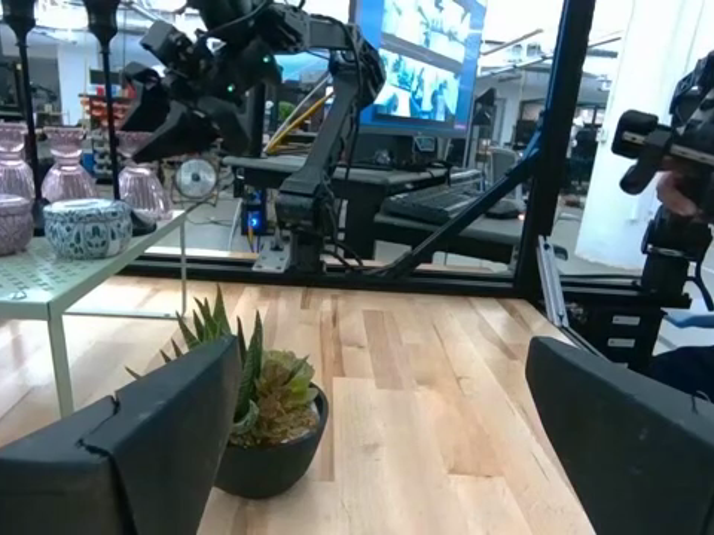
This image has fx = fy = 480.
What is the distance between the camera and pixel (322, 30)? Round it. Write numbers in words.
sixty-six centimetres

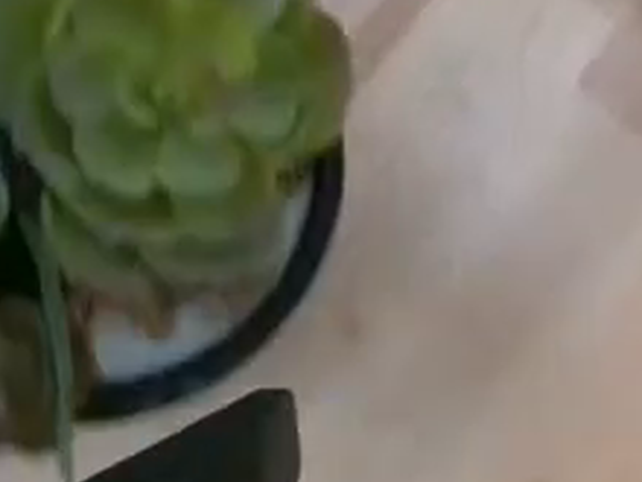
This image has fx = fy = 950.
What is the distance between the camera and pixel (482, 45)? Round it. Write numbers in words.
twenty-five centimetres

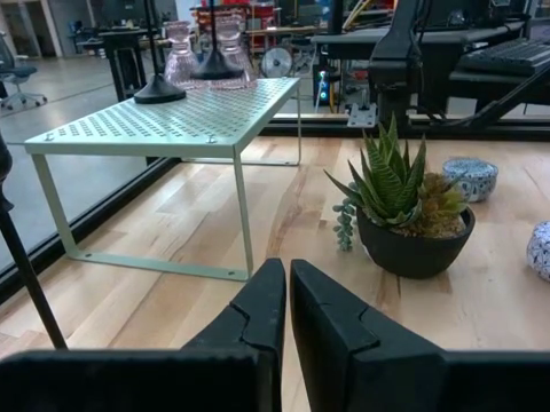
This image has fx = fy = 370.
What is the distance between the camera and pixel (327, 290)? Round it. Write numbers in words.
eight centimetres

